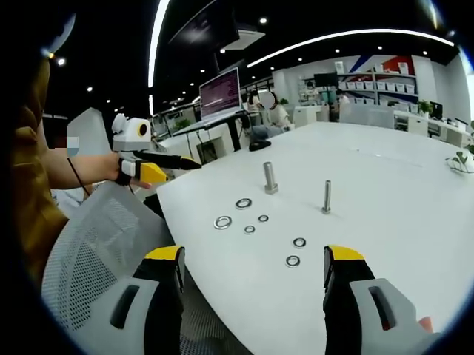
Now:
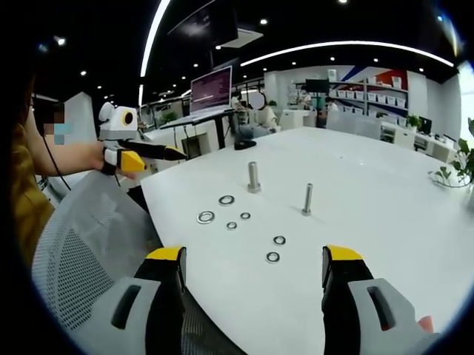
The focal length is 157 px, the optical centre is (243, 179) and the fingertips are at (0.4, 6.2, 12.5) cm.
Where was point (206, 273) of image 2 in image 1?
[223, 279]
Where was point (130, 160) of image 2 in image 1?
[151, 171]
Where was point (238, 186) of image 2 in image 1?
[255, 187]
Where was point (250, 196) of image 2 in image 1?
[268, 197]
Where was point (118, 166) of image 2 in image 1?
[135, 177]
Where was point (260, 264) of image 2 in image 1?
[279, 268]
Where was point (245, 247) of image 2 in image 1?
[264, 251]
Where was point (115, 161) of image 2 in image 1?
[133, 172]
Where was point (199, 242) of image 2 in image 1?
[216, 248]
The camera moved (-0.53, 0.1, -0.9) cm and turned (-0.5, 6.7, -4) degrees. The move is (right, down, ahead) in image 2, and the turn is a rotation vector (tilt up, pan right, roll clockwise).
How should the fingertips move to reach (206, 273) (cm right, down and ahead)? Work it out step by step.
Same point in image 1: (223, 279)
Lens distortion: too large to triangulate
Depth: about 17.8 cm
Right of the camera: about -5.0 cm
Down from the camera: about 12.6 cm
Offset = (right, down, depth) - fingertips = (-5.0, 12.6, 17.8) - (0.4, 6.2, 12.5) = (-5.4, 6.4, 5.3) cm
If I closed now, would that point be between the fingertips? no
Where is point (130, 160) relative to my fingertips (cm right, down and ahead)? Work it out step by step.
Same point in image 1: (151, 171)
Lens distortion: too large to triangulate
Depth: about 17.0 cm
Right of the camera: about -15.2 cm
Down from the camera: about -2.5 cm
Offset = (right, down, depth) - fingertips = (-15.2, -2.5, 17.0) - (0.4, 6.2, 12.5) = (-15.6, -8.7, 4.5) cm
If I closed now, would that point be between the fingertips? no
